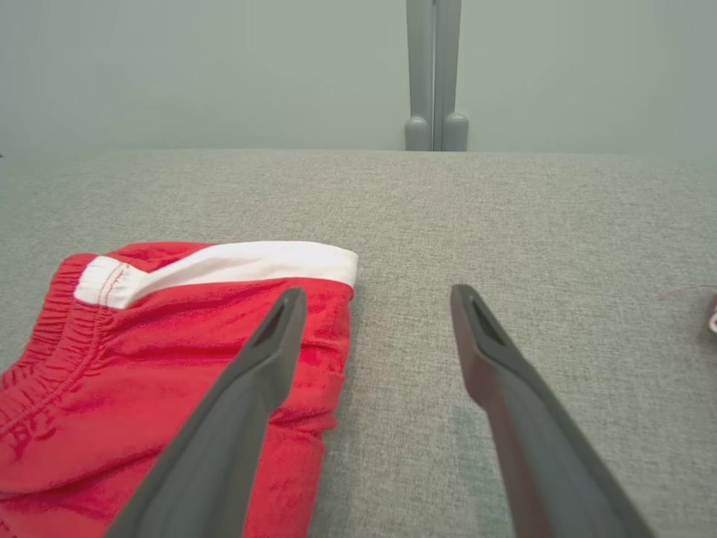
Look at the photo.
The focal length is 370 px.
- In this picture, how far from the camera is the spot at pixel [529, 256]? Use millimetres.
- About 208 mm from the camera.
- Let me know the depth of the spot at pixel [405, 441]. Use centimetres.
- It's roughly 14.9 cm from the lens.
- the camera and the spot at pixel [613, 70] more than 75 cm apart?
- no
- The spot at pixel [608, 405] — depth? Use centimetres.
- About 14.9 cm.
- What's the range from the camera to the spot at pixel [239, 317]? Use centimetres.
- 16.0 cm, roughly.
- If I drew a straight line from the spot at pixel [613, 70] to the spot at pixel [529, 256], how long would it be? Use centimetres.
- About 36.0 cm, straight-line.
